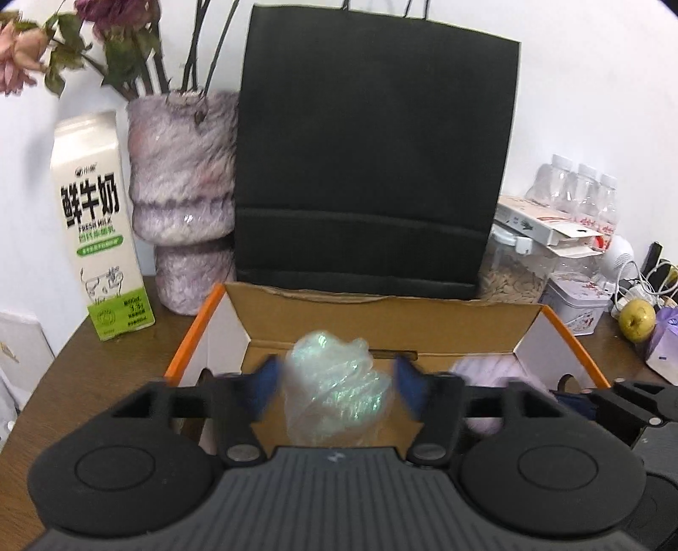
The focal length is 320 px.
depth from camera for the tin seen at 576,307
32.6 cm

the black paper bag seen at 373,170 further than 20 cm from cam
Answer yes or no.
Yes

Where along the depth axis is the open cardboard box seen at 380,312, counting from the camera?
28.4 cm

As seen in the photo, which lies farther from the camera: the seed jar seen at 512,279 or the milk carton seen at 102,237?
The seed jar

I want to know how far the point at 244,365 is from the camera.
27.9 cm

